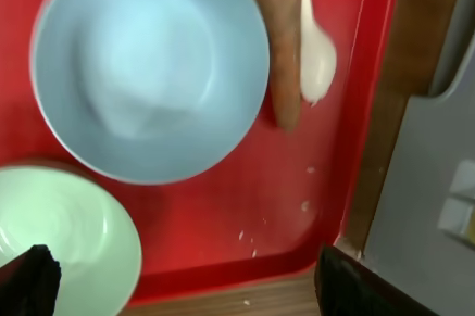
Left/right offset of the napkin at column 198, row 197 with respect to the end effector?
I don't see the napkin anywhere in the frame.
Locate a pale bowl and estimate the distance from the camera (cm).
column 149, row 63, 21.7 cm
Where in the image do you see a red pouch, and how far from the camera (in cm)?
I can't find the red pouch in this picture.
